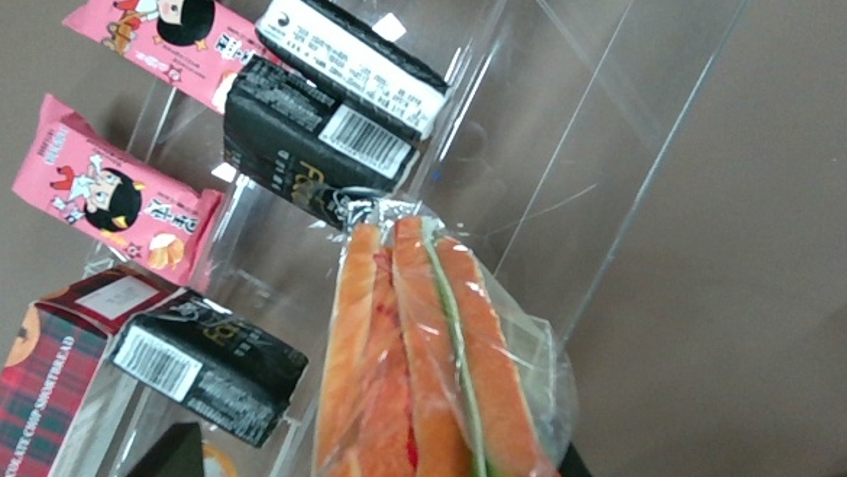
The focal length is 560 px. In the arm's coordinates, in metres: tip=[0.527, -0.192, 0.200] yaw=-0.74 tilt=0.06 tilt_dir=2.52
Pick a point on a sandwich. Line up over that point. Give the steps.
Sandwich: at (429, 393)
Spot straight below the gripper: (371, 426)
Error right in the picture ≈ 0.017 m
Error up in the picture ≈ 0.021 m
Picture right, in the arm's axes = (cos(yaw), sin(yaw)) = (cos(-0.74), sin(-0.74)) = (0.738, -0.674)
Picture up, in the arm's axes = (-sin(yaw), cos(yaw)) = (0.674, 0.738)
Move = error right * picture right + error up * picture up = 0.017 * (0.738, -0.674) + 0.021 * (0.674, 0.738) = (0.027, 0.004) m
Target = tip + move = (0.527, -0.192) + (0.027, 0.004) = (0.554, -0.188) m
Distance to move = sqrt(0.027^2 + 0.004^2) = 0.027 m
Lined up already (within 0.02 m)? 0.027 >= 0.02, so no
